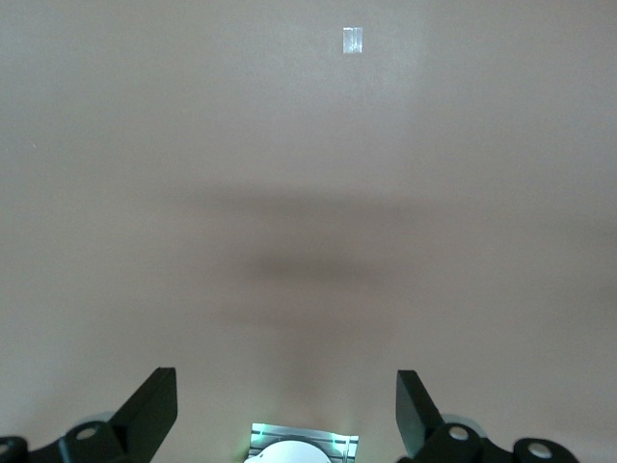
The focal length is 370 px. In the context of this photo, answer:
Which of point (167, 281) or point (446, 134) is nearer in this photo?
point (446, 134)

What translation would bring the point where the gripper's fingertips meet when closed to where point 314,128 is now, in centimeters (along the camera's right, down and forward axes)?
(1.5, -21.1, 35.7)

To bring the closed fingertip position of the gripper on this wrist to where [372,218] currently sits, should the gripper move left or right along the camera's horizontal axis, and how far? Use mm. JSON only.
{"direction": "right", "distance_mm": 101}

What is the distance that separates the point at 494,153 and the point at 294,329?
15.92 inches

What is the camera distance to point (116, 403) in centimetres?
68.9

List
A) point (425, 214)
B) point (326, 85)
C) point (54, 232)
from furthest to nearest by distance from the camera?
point (54, 232)
point (425, 214)
point (326, 85)

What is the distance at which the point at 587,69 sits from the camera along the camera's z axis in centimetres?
48.1

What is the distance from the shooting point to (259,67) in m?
0.500

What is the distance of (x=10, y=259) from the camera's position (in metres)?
0.607

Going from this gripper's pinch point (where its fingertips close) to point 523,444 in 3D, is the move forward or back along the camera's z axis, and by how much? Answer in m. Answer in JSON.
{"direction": "back", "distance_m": 0.066}

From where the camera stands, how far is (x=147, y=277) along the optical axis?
1.985ft

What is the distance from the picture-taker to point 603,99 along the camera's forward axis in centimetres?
49.1

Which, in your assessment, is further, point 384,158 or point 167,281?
point 167,281

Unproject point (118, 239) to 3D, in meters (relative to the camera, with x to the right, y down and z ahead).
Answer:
(-0.306, 0.006, 0.587)

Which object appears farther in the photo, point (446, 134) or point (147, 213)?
point (147, 213)

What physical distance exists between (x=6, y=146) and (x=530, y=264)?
2.650 ft

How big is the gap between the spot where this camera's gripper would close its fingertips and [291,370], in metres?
0.513

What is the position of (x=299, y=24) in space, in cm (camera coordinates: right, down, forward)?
(-1.6, -27.4, 48.3)

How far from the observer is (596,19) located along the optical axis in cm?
46.4

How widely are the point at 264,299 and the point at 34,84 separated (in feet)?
1.489

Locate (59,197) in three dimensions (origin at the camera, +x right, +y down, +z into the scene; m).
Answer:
(-0.389, -0.059, 0.570)

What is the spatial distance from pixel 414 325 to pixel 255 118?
0.405 metres

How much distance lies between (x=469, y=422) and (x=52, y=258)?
2.504 ft

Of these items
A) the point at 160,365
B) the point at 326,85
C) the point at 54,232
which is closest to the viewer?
the point at 326,85

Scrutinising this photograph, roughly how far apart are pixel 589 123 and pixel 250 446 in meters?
0.767

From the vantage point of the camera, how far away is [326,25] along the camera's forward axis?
482 mm

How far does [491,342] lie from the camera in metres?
0.611
